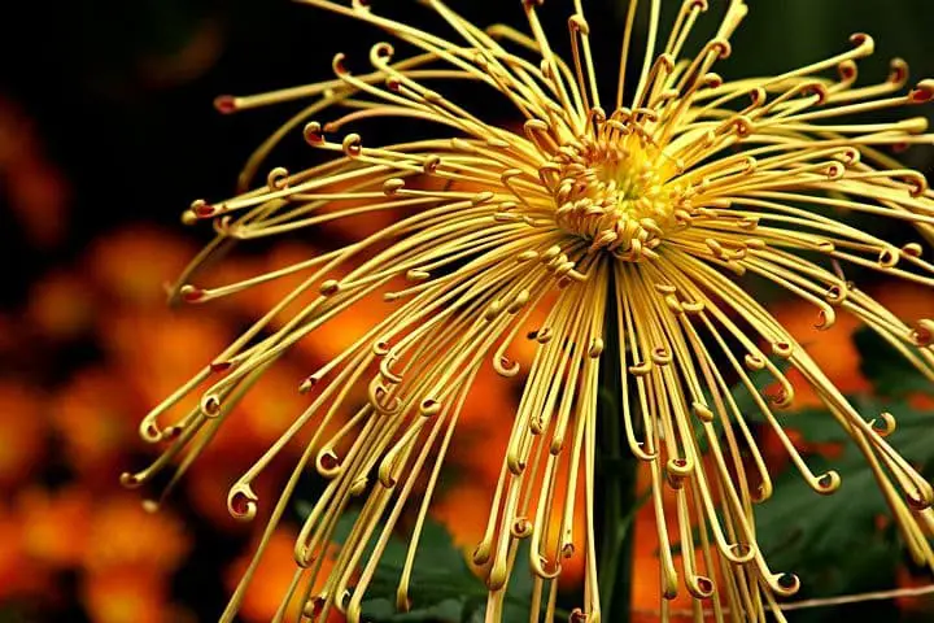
The yellow disc florets at (616, 195) lies at a distance from the spot at (607, 218) of about 0.8 centimeters.
The yellow disc florets at (616, 195) appears at a camera distance of 39.0 centimeters.
The spot at (568, 143) lies at a distance from the spot at (641, 235) of about 2.5 centimeters.
The spot at (641, 235) lies at roughly 38.1 centimeters from the camera.
Seen from the camera, the spot at (568, 143) lies at a depth of 39.2 centimeters.
